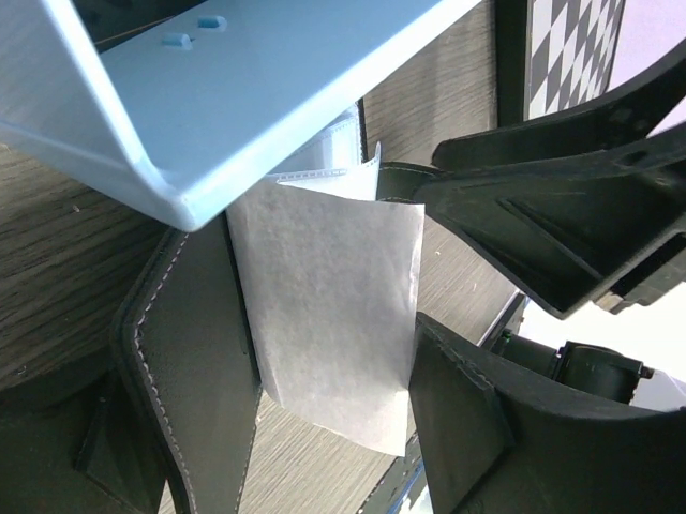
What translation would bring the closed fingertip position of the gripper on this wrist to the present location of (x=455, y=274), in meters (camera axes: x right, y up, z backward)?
(0.104, 0.005, -0.226)

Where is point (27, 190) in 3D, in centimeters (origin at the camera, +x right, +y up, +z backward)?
(-7.1, 1.5, -9.7)

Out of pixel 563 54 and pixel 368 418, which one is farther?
pixel 563 54

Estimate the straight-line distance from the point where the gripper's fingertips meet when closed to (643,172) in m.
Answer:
0.12

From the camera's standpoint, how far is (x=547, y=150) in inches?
8.98

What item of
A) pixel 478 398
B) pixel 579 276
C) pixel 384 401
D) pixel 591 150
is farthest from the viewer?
pixel 591 150

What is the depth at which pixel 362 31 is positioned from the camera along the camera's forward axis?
66mm

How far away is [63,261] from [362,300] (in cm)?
7.5

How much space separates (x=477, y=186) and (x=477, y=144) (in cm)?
5.7

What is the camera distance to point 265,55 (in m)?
0.07

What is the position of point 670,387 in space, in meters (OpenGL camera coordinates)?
(0.301, -0.120, -0.451)

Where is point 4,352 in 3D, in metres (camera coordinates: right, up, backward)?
(-0.080, -0.023, -0.102)

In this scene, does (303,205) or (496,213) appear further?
(496,213)

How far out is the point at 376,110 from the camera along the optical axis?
0.21 meters

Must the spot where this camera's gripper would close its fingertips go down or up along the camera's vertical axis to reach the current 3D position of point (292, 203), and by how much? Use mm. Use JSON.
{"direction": "up", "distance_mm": 31}

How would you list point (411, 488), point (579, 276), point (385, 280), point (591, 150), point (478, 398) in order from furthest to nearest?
point (411, 488) > point (591, 150) > point (579, 276) > point (385, 280) > point (478, 398)

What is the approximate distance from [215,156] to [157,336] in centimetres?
4.6

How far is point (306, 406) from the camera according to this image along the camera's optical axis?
145mm

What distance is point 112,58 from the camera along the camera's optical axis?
3.17 inches

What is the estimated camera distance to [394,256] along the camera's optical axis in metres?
0.11

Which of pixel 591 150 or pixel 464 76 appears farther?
pixel 464 76

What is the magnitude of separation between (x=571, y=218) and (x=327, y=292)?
0.11 metres

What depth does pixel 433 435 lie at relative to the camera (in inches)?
4.58

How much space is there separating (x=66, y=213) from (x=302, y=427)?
0.558 feet

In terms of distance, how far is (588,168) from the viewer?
17.0cm

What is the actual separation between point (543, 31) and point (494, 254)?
199 millimetres

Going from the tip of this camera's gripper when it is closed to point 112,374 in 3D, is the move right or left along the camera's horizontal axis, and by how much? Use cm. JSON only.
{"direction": "left", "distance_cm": 2.9}
